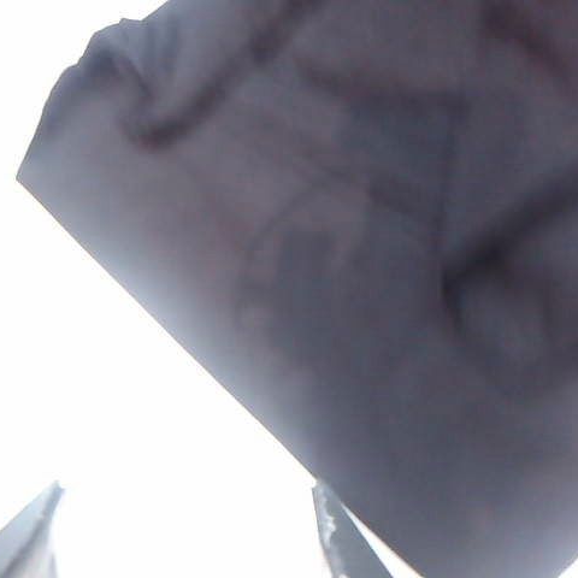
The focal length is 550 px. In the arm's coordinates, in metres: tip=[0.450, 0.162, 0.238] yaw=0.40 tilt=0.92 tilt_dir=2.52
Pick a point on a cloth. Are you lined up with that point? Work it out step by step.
Cloth: at (355, 277)
Spot straight below the gripper: (463, 442)
Offset right in the picture ≈ -0.049 m
Offset up in the picture ≈ 0.082 m
Picture right, in the arm's axes = (cos(yaw), sin(yaw)) = (cos(0.40), sin(0.40)) = (0.921, 0.389)
Picture up, in the arm's axes = (-sin(yaw), cos(yaw)) = (-0.389, 0.921)
Move = offset right × picture right + offset up × picture up = -0.049 × (0.921, 0.389) + 0.082 × (-0.389, 0.921) = (-0.077, 0.056) m
Goal = tip + move = (0.450, 0.162) + (-0.077, 0.056) = (0.373, 0.218) m
Distance to move = √((-0.077)² + 0.056²) = 0.095 m
Lined up (within 0.02 m)? 0.095 ≥ 0.02, so no
